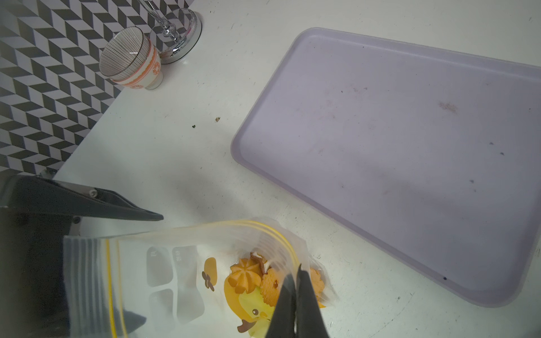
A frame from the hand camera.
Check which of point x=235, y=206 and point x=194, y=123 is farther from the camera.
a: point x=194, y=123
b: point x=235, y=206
a
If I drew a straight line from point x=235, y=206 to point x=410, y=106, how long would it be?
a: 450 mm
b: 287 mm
b
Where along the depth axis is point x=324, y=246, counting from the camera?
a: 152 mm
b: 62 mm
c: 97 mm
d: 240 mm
d
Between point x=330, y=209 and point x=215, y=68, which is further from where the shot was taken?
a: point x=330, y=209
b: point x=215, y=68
b
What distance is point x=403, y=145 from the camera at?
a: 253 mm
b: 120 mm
a
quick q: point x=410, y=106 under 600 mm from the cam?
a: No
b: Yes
b
